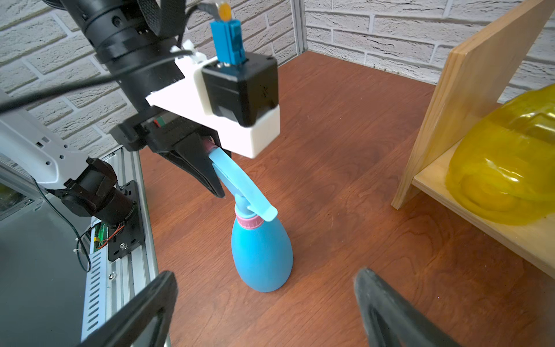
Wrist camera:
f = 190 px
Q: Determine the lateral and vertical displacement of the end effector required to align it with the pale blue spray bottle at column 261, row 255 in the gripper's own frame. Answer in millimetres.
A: 9 left; 104 down
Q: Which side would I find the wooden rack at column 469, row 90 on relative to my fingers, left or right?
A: right
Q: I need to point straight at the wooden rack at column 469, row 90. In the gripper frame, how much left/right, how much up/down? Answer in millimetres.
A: 205 right; 67 up
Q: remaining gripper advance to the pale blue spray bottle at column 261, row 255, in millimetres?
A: 105
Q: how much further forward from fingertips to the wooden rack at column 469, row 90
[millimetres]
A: 151
